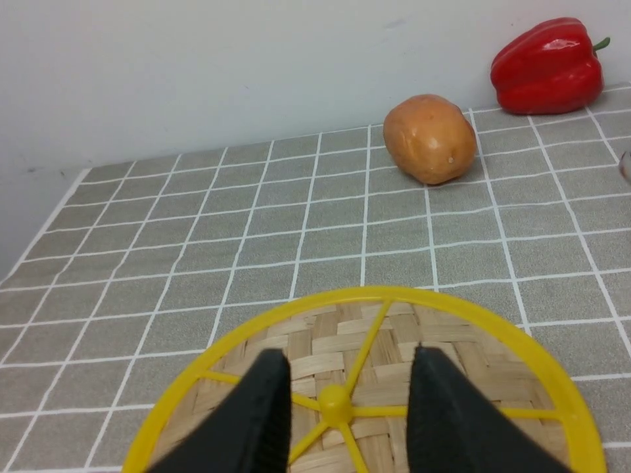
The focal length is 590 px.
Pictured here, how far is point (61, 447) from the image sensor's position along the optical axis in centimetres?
31.8

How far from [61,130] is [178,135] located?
112mm

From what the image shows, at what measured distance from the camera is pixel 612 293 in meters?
0.328

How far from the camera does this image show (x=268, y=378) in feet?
0.327

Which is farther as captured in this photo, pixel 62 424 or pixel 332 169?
pixel 332 169

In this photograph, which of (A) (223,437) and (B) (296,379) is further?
(B) (296,379)

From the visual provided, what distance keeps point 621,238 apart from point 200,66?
0.375 metres

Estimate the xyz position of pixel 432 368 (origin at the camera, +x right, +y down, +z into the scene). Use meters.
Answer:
(0.021, 0.023, 0.103)

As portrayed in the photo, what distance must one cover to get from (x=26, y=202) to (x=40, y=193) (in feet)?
0.070

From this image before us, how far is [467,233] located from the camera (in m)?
0.396

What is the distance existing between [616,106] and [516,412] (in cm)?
34.4

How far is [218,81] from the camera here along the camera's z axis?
0.548 metres

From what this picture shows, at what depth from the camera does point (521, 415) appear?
25.4cm

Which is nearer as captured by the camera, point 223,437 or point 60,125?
point 223,437

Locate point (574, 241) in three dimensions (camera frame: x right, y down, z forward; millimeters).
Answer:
(163, 3, 369)

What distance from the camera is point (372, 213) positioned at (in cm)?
43.9

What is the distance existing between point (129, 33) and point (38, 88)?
0.108 metres

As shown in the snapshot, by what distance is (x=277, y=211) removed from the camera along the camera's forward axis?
0.468 m

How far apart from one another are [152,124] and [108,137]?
4.8 cm

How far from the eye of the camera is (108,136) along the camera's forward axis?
587 mm

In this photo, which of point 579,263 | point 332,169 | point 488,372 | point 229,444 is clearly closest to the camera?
point 229,444

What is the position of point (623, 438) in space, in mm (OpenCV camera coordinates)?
(136, 90, 259)

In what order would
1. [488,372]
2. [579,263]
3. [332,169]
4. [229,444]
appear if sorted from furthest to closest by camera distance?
[332,169] > [579,263] > [488,372] > [229,444]
